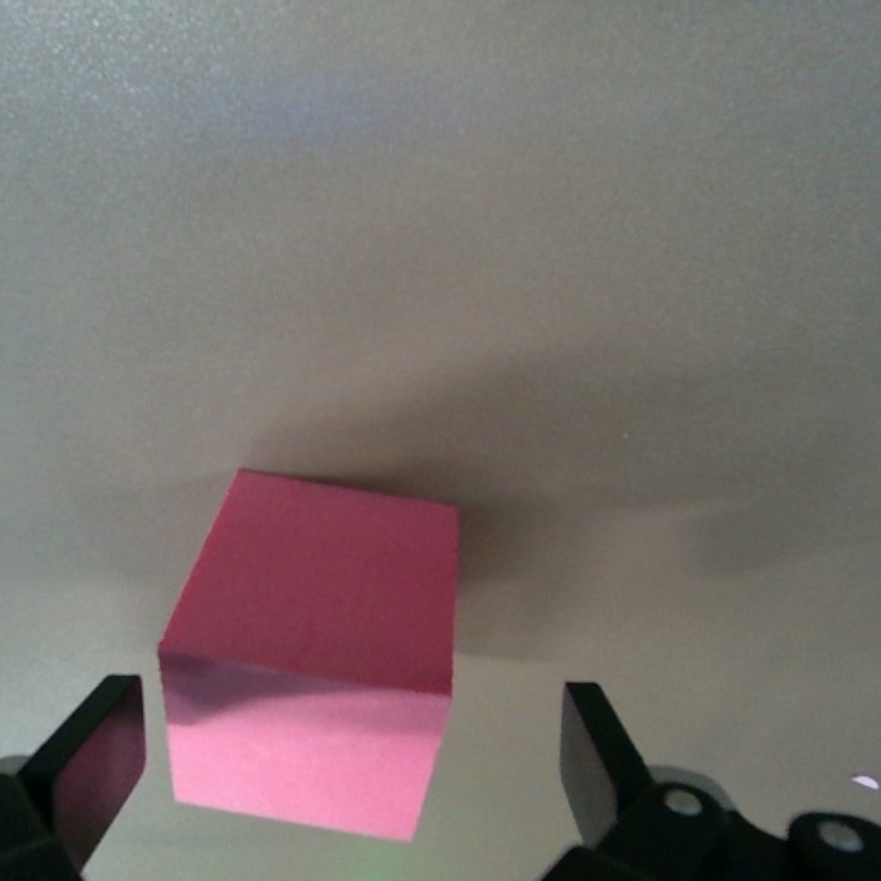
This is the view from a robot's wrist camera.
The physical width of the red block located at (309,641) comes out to 2.3 inches.
